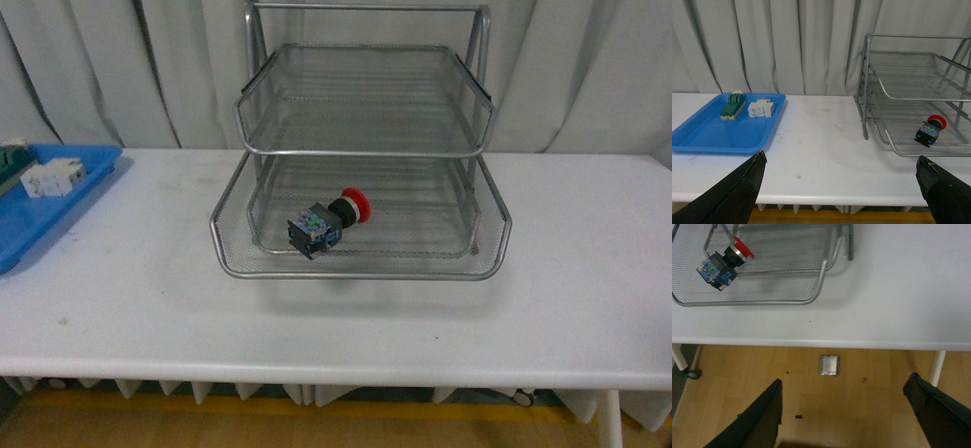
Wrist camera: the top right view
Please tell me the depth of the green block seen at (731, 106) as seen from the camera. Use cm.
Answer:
63 cm
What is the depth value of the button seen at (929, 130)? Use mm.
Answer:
374 mm
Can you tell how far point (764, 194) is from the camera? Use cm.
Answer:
38 cm
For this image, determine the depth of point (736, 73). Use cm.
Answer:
72 cm
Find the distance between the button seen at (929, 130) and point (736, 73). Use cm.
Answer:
68 cm
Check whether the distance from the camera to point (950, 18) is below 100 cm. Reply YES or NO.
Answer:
YES
